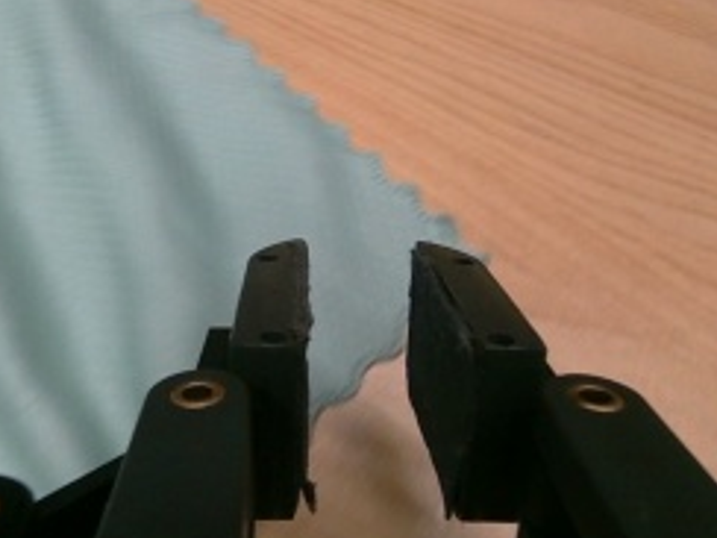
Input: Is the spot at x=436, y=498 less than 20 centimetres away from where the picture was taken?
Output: yes
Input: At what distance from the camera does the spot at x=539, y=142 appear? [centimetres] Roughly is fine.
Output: 17 centimetres, roughly.
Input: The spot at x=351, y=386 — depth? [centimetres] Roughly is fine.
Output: Roughly 13 centimetres.
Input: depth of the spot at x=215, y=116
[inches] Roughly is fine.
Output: Approximately 6 inches.
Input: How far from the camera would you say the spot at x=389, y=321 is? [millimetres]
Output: I'd say 127 millimetres.
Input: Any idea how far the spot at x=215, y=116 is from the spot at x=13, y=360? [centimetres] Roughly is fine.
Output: I get 8 centimetres.
